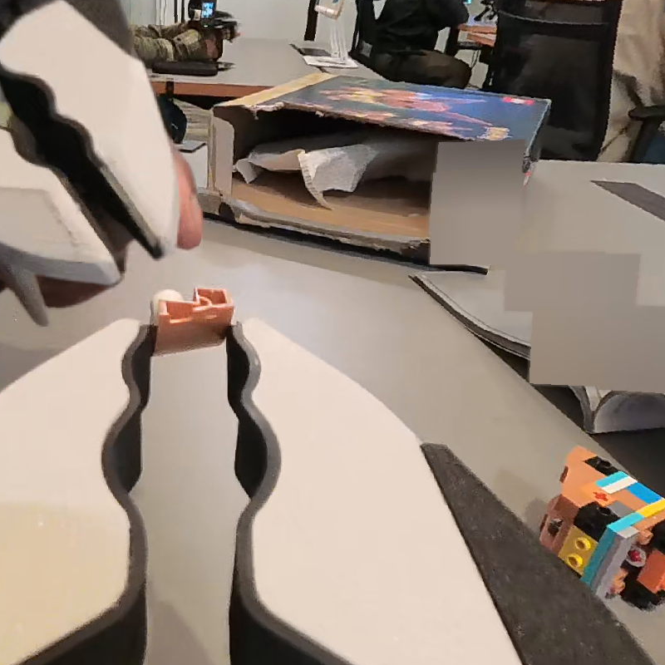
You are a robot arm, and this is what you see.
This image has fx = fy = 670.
Q1. How much more distant from the viewpoint is the spot at pixel (x=614, y=211) than the spot at pixel (x=143, y=549)? Measure in millimetres.
A1. 638 millimetres.

Q2. For my depth test, please say which of the spot at pixel (x=111, y=640) and the spot at pixel (x=626, y=526) is the farther object.
A2. The spot at pixel (x=626, y=526).

Q3. How far back from the lens is the spot at pixel (x=266, y=71)? Measure in millimetres.
A3. 2077 millimetres.

Q4. the spot at pixel (x=498, y=543) further from lens than the spot at pixel (x=522, y=80)
A4. No.

Q5. How far is it from the spot at pixel (x=614, y=211) over to the spot at pixel (x=143, y=549)? Measure in millimetres.
A5. 706 millimetres.

